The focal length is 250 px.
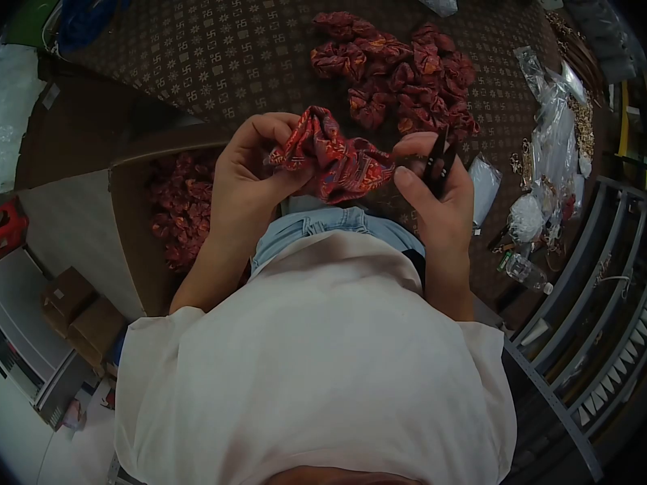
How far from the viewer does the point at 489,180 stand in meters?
0.49

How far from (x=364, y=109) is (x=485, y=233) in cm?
44.2

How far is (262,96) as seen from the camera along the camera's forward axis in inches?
16.02

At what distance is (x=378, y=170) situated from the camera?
0.590 feet

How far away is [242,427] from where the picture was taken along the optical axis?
122mm

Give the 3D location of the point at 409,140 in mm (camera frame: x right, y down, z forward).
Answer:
(71, -83, 181)

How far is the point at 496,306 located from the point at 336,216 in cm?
69.4

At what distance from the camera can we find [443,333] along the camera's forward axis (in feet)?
0.62

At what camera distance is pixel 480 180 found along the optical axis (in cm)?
48.4

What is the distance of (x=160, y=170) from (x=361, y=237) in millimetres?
999

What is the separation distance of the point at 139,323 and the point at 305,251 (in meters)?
0.22

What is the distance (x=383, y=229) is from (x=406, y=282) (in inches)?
4.74

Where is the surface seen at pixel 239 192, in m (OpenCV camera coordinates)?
(-0.061, -0.037, 0.174)

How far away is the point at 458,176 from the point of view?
181 mm

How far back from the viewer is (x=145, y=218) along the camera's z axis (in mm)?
855

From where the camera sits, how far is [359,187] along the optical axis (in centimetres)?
18.2

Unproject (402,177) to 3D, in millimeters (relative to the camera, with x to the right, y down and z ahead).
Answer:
(62, -50, 181)
